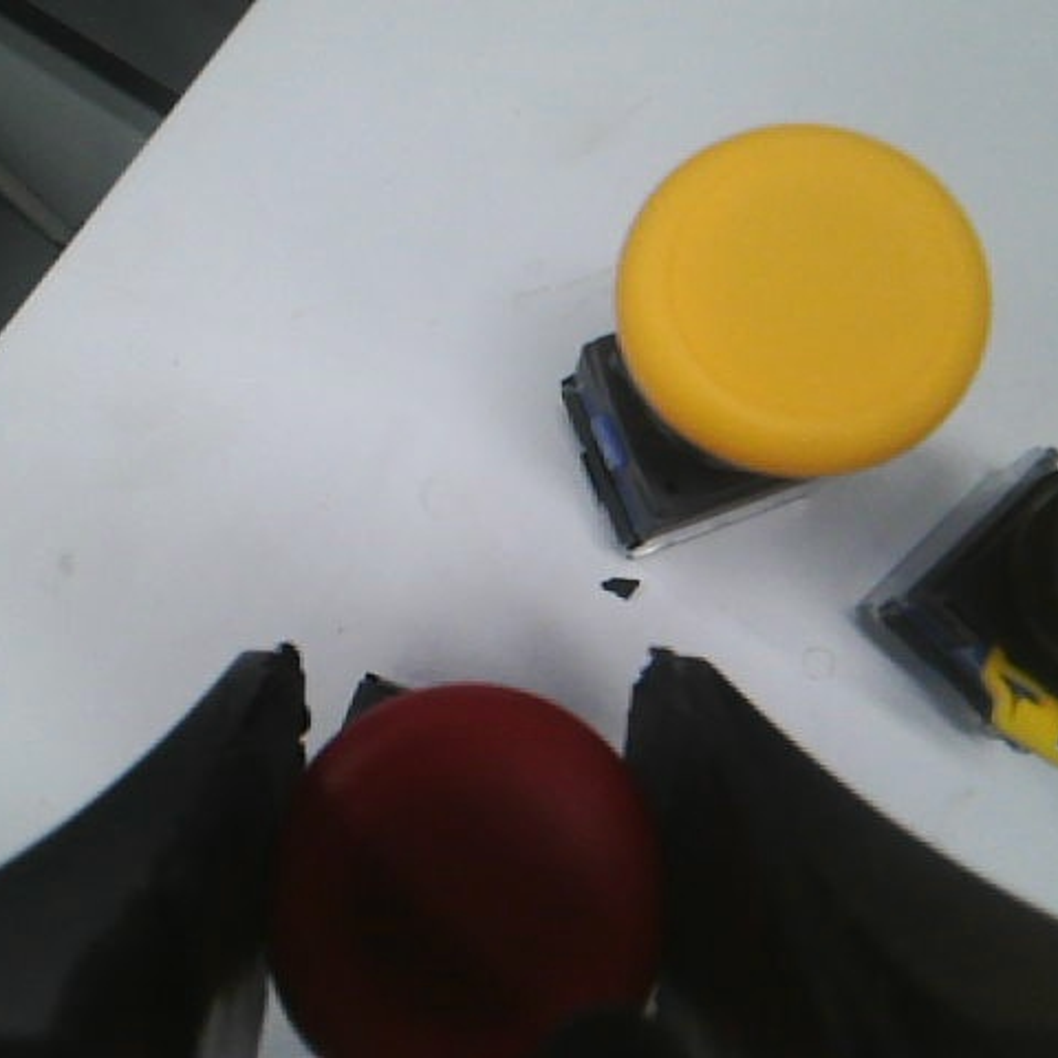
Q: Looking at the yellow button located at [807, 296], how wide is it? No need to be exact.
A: 37mm
